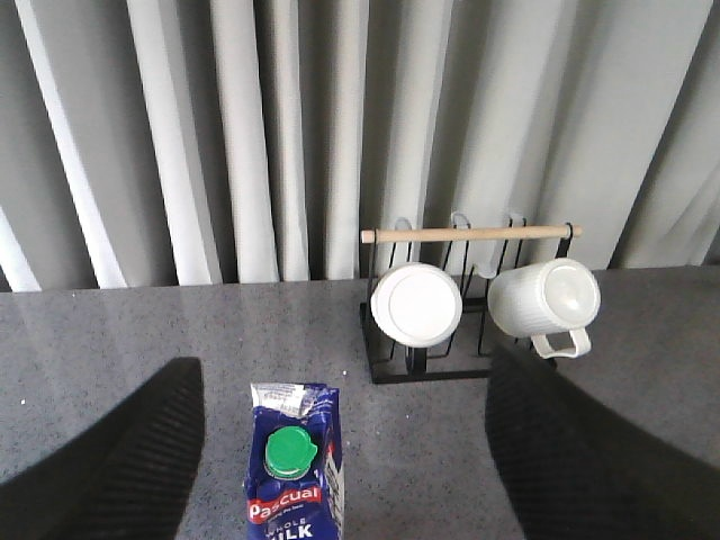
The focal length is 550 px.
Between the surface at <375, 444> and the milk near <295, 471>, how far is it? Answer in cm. The straight-line distance between the milk near <295, 471> and the surface at <375, 444> is 25.0 centimeters.
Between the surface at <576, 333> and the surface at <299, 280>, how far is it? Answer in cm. The straight-line distance between the surface at <299, 280> and the surface at <576, 333> is 38.9 centimeters.
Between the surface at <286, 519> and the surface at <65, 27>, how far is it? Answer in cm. The straight-line distance between the surface at <65, 27> and the surface at <286, 519> is 52.3 centimeters.
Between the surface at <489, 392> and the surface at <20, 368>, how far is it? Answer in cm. The straight-line distance between the surface at <20, 368> and the surface at <489, 392> is 70.1 centimeters.
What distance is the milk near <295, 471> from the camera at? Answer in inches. The milk near <295, 471> appears at a camera distance of 14.3 inches.
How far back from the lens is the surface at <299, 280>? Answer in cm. The z-distance from the camera to the surface at <299, 280> is 80.6 centimeters.
